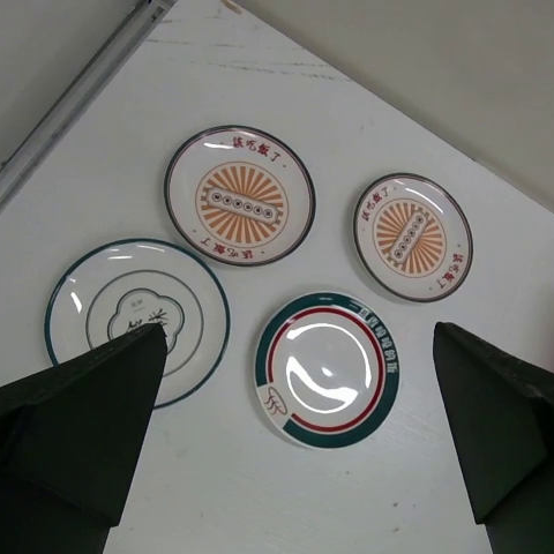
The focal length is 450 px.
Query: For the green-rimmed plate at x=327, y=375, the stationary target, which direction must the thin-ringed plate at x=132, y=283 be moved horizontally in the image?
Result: right
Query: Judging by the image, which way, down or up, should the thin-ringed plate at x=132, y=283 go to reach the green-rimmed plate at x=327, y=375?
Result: down
